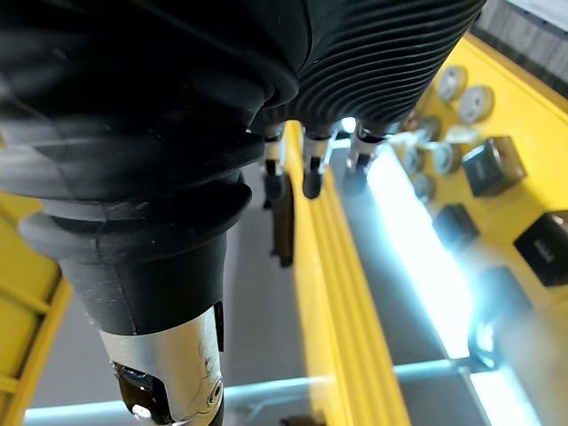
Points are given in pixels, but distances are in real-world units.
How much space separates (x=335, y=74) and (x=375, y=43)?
0.013 m

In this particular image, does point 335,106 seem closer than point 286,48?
No

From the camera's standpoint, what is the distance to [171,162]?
53 millimetres

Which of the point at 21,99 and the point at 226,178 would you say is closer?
the point at 21,99

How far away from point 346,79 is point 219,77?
4.6 centimetres

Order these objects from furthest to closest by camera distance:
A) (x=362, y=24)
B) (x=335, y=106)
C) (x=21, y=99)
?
1. (x=335, y=106)
2. (x=362, y=24)
3. (x=21, y=99)

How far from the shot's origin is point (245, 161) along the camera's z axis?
6.8cm

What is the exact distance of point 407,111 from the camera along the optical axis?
0.335ft

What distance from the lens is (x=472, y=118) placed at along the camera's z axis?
66.4 centimetres

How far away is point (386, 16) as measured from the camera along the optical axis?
0.066m

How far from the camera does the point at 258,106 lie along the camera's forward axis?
0.221 feet

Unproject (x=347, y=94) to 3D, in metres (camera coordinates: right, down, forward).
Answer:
(0.023, -0.043, 0.090)

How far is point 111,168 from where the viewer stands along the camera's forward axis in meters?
0.050

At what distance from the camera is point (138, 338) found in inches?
2.89

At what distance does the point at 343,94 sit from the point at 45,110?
0.079 meters

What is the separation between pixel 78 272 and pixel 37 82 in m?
0.038

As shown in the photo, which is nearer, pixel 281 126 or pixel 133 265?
pixel 133 265

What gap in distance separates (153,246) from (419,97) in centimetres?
10.2

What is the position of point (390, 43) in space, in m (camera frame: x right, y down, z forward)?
(0.031, -0.049, 0.073)

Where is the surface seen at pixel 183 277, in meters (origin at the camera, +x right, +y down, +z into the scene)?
(-0.024, 0.014, 0.069)

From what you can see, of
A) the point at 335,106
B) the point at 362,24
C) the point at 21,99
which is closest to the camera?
the point at 21,99

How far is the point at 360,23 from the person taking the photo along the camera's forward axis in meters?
0.066
